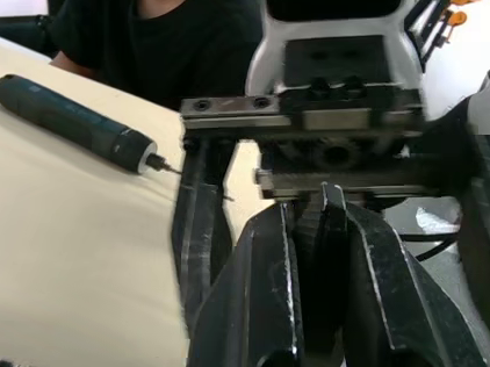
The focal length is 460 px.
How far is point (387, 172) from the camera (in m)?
0.152
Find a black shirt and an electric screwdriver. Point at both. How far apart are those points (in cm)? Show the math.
Black shirt: pixel (166, 20), depth: about 83.8 cm
Electric screwdriver: pixel (78, 123), depth: about 46.2 cm
Gap across the image: about 24.3 cm
Depth gap = 83.8 - 46.2 = 37.6 cm
Straight-line distance = sqrt(gap across the image^2 + depth gap^2) = sqrt(24.3^2 + 37.6^2) = 44.8 cm
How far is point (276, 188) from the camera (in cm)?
15.7
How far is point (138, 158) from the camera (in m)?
0.462
